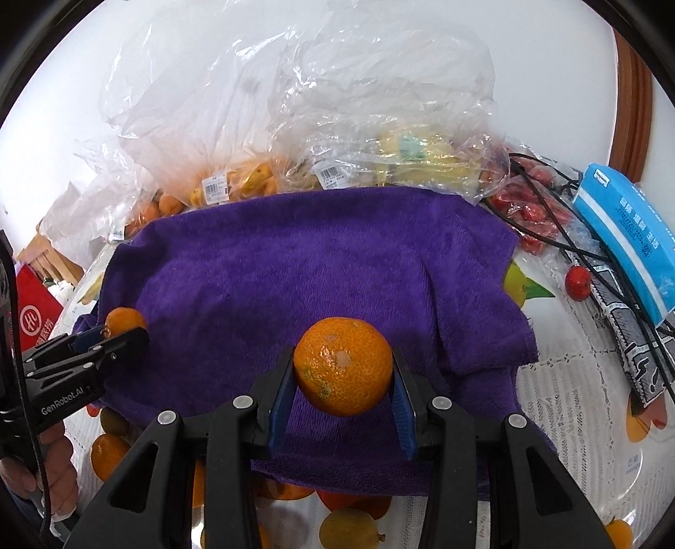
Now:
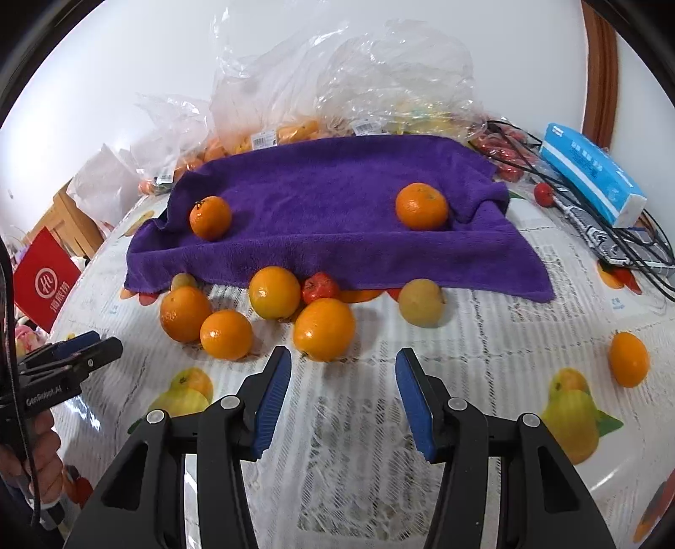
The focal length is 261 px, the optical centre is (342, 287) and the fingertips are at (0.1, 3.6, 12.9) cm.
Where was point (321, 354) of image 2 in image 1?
out of view
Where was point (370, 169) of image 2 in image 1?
[333, 246]
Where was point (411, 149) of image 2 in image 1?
[396, 210]
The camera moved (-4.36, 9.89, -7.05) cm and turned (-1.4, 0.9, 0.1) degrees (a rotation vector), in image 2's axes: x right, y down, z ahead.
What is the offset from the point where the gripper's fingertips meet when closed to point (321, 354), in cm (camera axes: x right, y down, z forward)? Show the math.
Match in image 1: out of view, so can't triangulate
Estimated depth ≈ 13.1 cm
Right of the camera = (x − centre x) × depth ÷ focal length = (321 − 342) × 13.1 ÷ 261 = -1.1 cm
Down from the camera = (y − centre y) × depth ÷ focal length = (354 − 287) × 13.1 ÷ 261 = 3.4 cm
Offset = (right, down, depth) − fingertips = (-1.1, 3.4, 13.1) − (0.1, 3.6, 12.9) = (-1.2, -0.2, 0.2) cm
Between the fingers? yes
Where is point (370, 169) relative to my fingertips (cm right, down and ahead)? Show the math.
Match in image 1: (333, 246)
Lens distortion: too large to triangulate
Estimated depth ≈ 28.4 cm
Right of the camera ≈ 3.3 cm
Down from the camera ≈ -13.9 cm
Offset = (right, down, depth) − fingertips = (3.3, -13.9, 28.4) − (0.1, 3.6, 12.9) = (3.2, -17.5, 15.5) cm
Between the fingers? no
